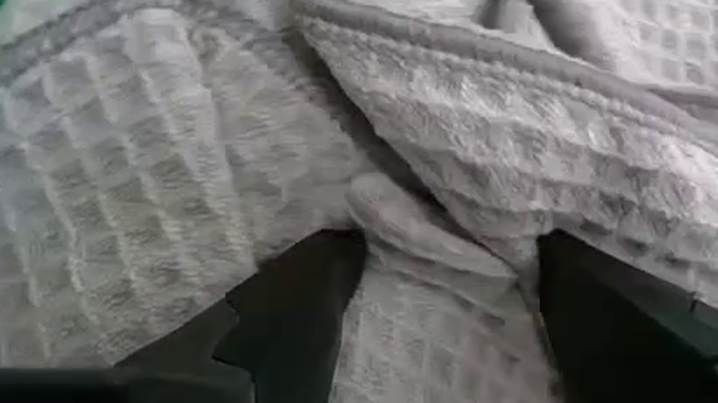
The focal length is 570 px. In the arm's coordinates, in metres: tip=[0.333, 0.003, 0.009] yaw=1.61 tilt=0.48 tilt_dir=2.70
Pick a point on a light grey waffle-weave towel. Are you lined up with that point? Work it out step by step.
Light grey waffle-weave towel: pixel (397, 100)
Going straight down, the gripper lands at: (441, 248)
Error right in the picture ~ -0.013 m
Error up in the picture ~ 0.026 m
Picture right, in the arm's axes = (cos(yaw), sin(yaw)) = (cos(1.61), sin(1.61)) = (-0.039, 0.999)
Picture up, in the arm's axes = (-sin(yaw), cos(yaw)) = (-0.999, -0.039)
Move = error right * picture right + error up * picture up = -0.013 * (-0.039, 0.999) + 0.026 * (-0.999, -0.039) = (-0.025, -0.014) m
Target = tip + move = (0.333, 0.003) + (-0.025, -0.014) = (0.308, -0.011) m
Length of the move = sqrt((-0.025)**2 + (-0.014)**2) = 0.029 m
Lined up (within 0.02 m)? 0.029 >= 0.02, so no
